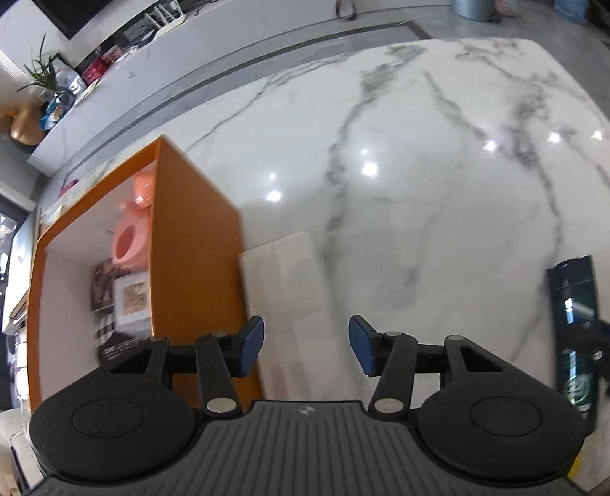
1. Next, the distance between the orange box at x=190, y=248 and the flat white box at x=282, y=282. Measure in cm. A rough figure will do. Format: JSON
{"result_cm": 8}
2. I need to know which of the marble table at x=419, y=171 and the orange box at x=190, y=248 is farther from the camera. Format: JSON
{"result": "marble table"}
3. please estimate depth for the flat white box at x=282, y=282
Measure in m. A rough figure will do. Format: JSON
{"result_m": 0.23}
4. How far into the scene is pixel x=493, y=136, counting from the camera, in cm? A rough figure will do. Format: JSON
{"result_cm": 24}
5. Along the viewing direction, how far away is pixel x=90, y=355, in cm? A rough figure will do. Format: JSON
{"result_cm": 26}
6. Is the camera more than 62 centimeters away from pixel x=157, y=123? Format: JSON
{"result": true}
